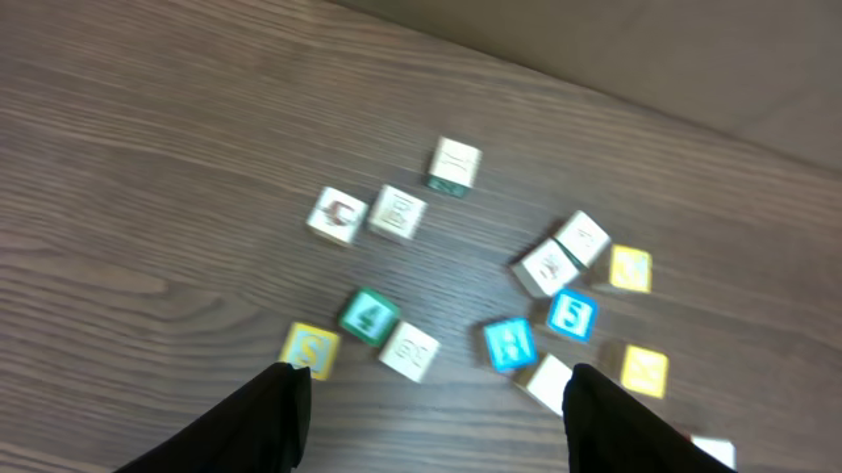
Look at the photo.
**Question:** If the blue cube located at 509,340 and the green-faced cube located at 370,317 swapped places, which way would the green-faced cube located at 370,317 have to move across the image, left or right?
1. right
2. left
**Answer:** 1. right

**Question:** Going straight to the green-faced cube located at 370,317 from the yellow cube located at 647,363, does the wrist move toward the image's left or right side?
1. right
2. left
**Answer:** 2. left

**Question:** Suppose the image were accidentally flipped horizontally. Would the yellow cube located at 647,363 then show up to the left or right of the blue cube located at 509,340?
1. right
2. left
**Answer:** 2. left

